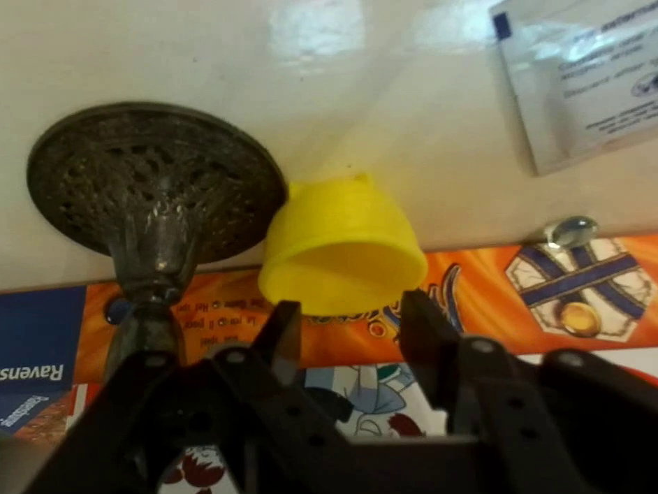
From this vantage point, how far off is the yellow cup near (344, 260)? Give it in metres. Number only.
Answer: 0.186
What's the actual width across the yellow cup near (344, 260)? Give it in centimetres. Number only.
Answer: 5.0
